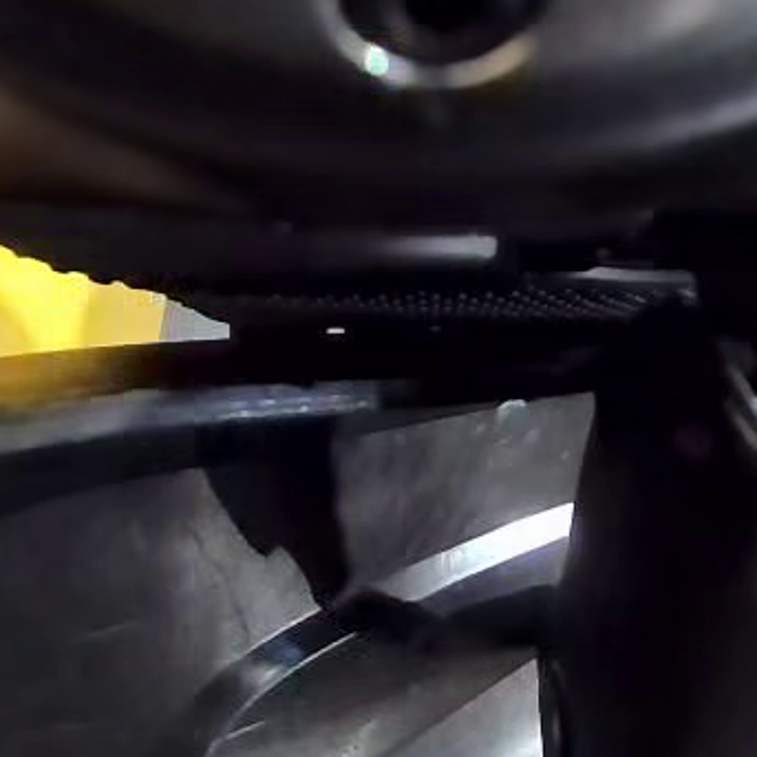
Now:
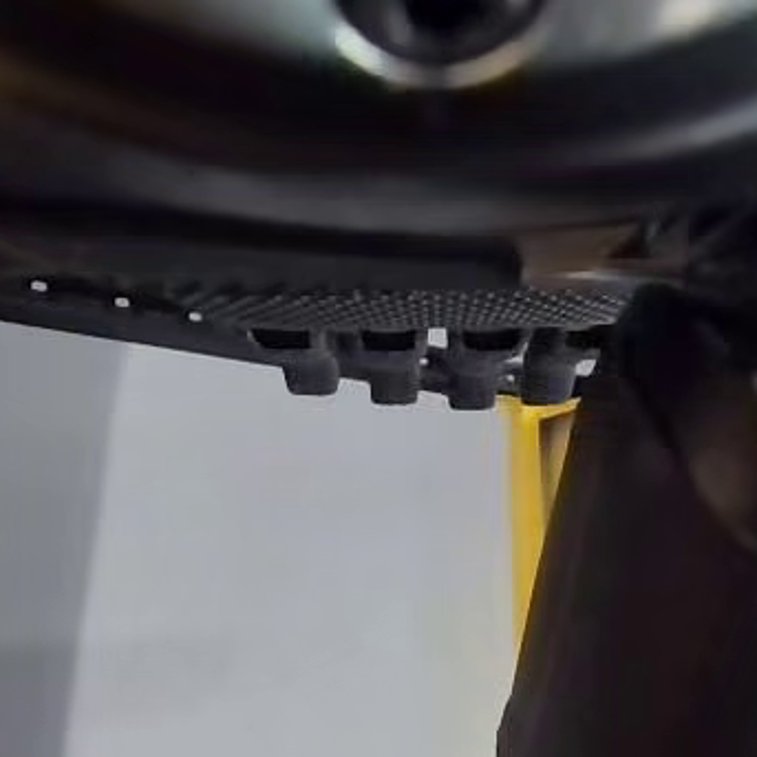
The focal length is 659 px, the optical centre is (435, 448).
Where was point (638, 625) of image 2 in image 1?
on the gripper
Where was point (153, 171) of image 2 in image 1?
on the gripper
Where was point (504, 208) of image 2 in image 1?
on the gripper
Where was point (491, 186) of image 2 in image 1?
on the gripper
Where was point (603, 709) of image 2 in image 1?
on the gripper
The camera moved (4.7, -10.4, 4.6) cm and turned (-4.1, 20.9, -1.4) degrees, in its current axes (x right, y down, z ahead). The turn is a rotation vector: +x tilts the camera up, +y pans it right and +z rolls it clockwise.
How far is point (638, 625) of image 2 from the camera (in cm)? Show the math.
Same point in image 1: it moves with the camera, so can't triangulate
Depth by eye ≈ 5.8 cm
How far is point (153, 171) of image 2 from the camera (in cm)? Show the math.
Same point in image 1: it moves with the camera, so can't triangulate
Depth by eye ≈ 5.0 cm
